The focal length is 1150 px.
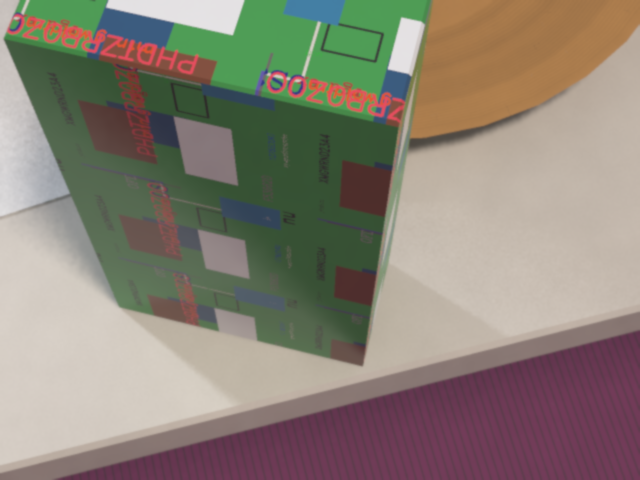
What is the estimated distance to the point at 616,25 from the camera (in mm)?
424

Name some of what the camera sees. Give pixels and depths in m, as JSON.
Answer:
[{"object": "box", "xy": [233, 153], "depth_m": 0.270}]

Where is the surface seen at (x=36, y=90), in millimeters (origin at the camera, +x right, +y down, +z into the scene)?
(-65, -34, 266)

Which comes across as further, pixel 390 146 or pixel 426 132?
pixel 426 132

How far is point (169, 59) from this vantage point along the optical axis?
24.5 centimetres

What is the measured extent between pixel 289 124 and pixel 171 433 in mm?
172

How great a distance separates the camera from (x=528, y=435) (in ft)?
4.005

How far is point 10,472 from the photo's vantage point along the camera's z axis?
38.2cm

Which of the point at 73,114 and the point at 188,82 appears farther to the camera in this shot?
the point at 73,114

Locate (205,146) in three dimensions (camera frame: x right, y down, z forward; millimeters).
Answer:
(-27, -22, 271)

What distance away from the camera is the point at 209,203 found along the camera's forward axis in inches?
11.81

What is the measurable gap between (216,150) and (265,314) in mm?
108

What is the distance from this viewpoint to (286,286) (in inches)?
13.44

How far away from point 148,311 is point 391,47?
0.179 meters

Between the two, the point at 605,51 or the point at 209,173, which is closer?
the point at 209,173

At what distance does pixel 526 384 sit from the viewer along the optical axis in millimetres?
1243

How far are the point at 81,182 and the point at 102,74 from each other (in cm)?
6.3

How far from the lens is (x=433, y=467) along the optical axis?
1206mm
